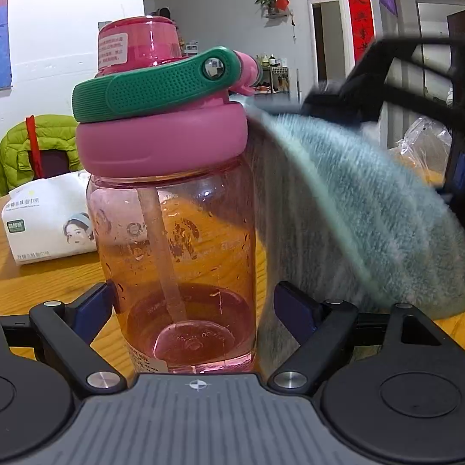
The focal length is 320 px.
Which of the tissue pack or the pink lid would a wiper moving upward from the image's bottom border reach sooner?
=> the tissue pack
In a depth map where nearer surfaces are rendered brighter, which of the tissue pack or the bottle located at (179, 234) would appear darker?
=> the tissue pack
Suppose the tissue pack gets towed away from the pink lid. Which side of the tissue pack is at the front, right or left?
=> left
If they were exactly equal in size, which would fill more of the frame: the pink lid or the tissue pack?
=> the pink lid
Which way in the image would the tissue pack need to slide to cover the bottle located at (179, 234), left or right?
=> right
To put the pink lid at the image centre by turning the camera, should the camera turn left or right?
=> left
